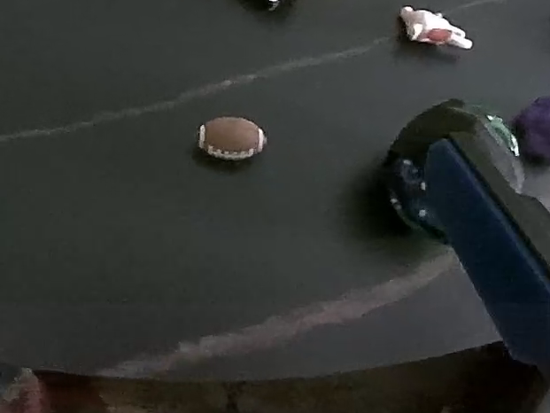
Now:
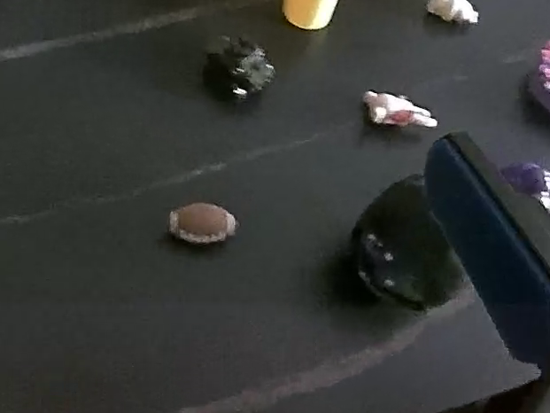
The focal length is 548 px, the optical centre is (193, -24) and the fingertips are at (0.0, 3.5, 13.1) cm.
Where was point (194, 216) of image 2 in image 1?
[223, 131]
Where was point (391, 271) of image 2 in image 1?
[424, 202]
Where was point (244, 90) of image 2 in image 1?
out of view
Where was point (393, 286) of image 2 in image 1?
[426, 217]
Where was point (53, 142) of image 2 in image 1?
[78, 49]
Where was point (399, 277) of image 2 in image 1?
[432, 210]
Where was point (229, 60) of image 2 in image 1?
out of view
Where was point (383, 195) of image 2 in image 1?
[417, 119]
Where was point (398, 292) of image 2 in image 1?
[430, 224]
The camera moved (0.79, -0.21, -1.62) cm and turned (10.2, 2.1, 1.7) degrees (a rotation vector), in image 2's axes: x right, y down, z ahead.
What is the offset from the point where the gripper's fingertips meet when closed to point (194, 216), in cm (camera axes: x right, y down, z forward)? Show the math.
Match in image 1: (223, 131)
Lens distortion: too large to triangulate
Depth by eye ~ 23.8 cm
Right of the camera ~ 0.1 cm
Down from the camera ~ 11.2 cm
Offset = (right, down, depth) - fingertips = (0.1, 11.2, 23.8) - (0.0, 3.5, 13.1) = (0.1, 7.7, 10.7) cm
Between the fingers? no
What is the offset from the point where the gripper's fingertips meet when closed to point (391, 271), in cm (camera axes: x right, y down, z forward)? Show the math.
Match in image 1: (424, 202)
Lens distortion: too large to triangulate
Depth by eye ~ 19.6 cm
Right of the camera ~ 8.3 cm
Down from the camera ~ 12.4 cm
Offset = (right, down, depth) - fingertips = (8.3, 12.4, 19.6) - (0.0, 3.5, 13.1) = (8.3, 8.9, 6.5) cm
Between the fingers? no
